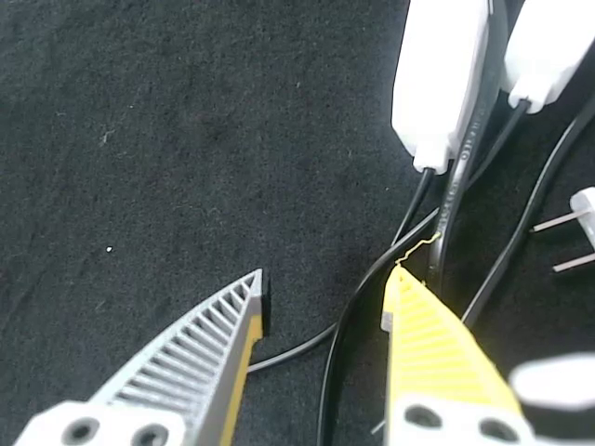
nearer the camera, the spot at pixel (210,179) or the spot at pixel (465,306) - The spot at pixel (465,306).
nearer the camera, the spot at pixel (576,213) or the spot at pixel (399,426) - The spot at pixel (399,426).
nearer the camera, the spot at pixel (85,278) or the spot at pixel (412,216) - The spot at pixel (412,216).
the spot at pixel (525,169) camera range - 13.6 cm.
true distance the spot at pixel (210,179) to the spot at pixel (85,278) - 7.0 cm.
